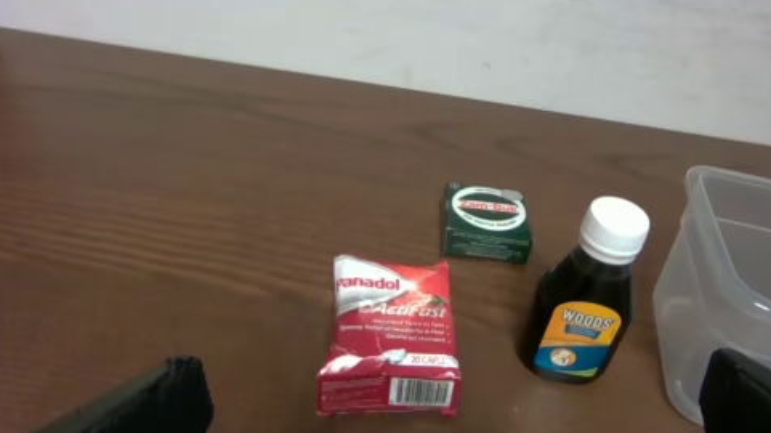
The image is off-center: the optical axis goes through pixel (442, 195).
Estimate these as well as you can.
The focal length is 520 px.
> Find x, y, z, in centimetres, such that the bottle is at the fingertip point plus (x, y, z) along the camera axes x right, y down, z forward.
(7.0, 3.1, 17.2)
